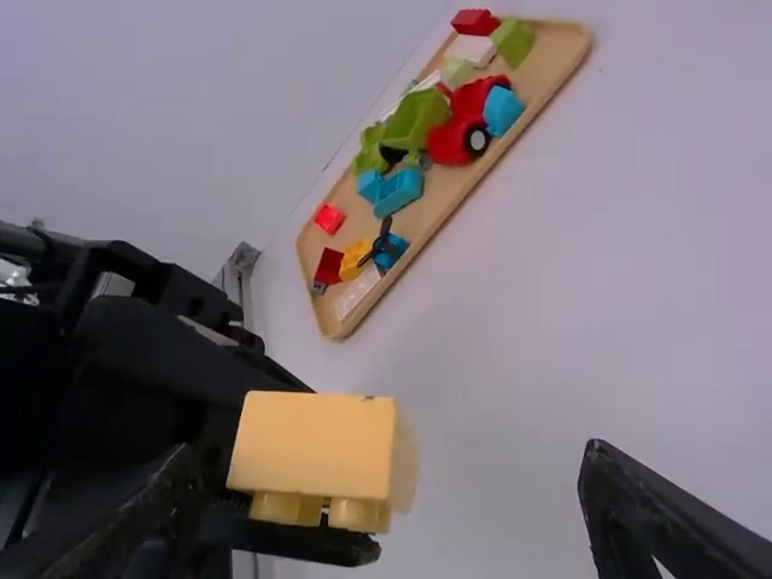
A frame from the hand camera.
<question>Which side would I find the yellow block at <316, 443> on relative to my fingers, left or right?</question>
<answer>Left for the yellow block at <316, 443>.</answer>
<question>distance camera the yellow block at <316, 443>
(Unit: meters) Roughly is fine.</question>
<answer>It's about 0.09 meters away.</answer>
